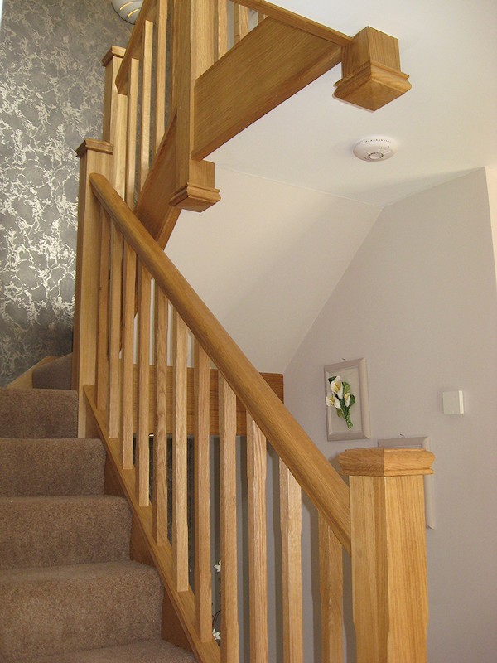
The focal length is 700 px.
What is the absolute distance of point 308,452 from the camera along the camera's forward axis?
1.44 m

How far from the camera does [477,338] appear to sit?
103 inches

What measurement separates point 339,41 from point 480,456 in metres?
1.55

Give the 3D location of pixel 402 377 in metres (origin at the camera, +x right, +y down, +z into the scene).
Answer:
(0.64, 0.19, 2.94)

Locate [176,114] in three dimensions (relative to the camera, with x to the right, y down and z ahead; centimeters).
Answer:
(-26, -76, 246)

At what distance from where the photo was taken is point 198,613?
1787 millimetres

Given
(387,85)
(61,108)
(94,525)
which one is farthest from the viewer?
(61,108)

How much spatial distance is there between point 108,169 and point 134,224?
0.67 meters

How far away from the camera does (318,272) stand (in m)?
3.25

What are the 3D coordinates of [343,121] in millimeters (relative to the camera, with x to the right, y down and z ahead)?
(305, -674, 2246)

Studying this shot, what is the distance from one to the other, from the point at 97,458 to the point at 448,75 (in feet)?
5.47

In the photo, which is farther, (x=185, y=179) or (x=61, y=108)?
(x=61, y=108)

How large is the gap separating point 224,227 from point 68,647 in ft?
5.31

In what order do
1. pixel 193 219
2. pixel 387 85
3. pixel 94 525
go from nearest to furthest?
pixel 387 85, pixel 94 525, pixel 193 219

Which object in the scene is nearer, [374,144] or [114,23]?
[374,144]

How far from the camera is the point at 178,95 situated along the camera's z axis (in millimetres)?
2482

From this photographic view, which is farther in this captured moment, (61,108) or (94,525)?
(61,108)

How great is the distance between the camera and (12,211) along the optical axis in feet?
13.1

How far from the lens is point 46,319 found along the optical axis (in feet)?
13.1

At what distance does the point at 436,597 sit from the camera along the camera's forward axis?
106 inches

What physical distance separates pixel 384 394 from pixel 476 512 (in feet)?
2.13

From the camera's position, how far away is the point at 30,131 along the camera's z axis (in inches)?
161

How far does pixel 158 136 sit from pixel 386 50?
1110mm
